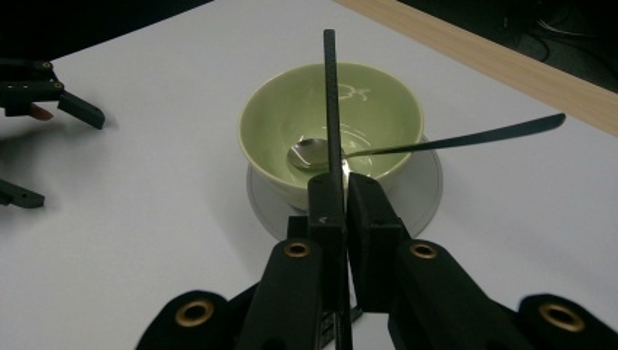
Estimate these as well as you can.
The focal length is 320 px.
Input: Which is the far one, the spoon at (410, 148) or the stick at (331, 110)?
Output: the spoon
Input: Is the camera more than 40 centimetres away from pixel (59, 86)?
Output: no
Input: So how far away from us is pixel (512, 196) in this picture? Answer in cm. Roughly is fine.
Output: 24 centimetres
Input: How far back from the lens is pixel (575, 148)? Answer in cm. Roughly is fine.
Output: 27 centimetres
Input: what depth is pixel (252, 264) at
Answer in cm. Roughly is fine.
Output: 23 centimetres
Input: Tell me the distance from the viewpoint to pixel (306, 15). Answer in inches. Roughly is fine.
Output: 17 inches
